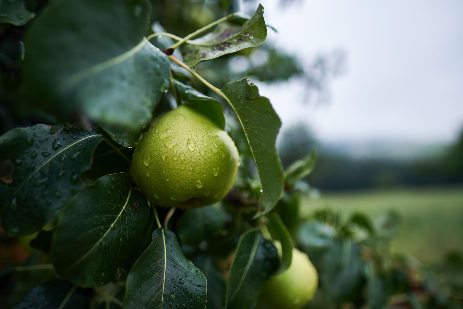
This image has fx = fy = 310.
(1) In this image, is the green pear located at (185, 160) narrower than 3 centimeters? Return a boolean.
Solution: false
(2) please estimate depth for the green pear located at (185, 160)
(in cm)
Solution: roughly 16.4 centimeters
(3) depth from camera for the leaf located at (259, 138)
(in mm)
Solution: roughly 165 millimeters
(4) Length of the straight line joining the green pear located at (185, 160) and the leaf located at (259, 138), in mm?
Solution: roughly 42 millimeters
